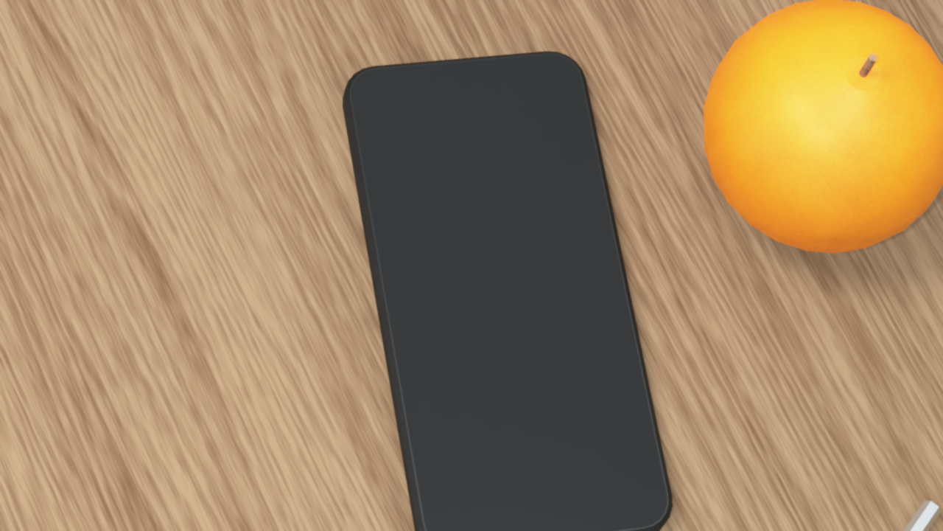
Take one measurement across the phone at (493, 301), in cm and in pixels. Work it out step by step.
True size ≈ 7.6 cm
Edge pixels: (379, 321), (627, 279)
Apparent size = √((627 - 379)² + (321 - 279)²) = 252 px
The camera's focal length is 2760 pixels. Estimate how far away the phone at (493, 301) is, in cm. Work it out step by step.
Depth = focal length · true size / apparent size = 2760 · 7.6 / 252 = 83.2 cm
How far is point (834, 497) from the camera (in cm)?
81.8
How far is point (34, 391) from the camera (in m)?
0.792
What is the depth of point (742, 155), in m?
0.804
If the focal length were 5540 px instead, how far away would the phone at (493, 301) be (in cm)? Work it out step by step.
Depth = focal length · true size / apparent size = 5540 · 7.6 / 252 = 167.1 cm
